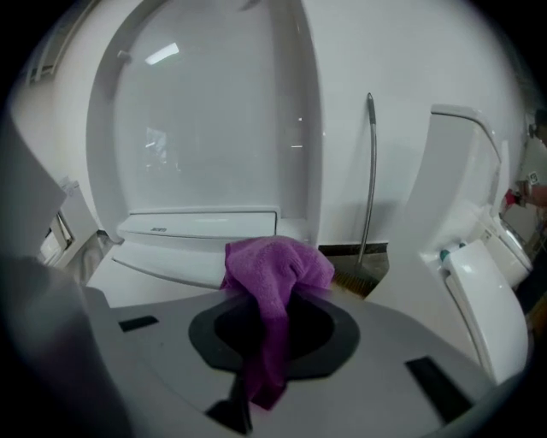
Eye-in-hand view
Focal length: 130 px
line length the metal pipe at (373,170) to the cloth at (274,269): 0.500 metres
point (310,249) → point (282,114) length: 0.147 metres
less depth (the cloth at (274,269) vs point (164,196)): The cloth at (274,269)
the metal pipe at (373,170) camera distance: 0.381 metres
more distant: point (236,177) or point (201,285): Point (236,177)
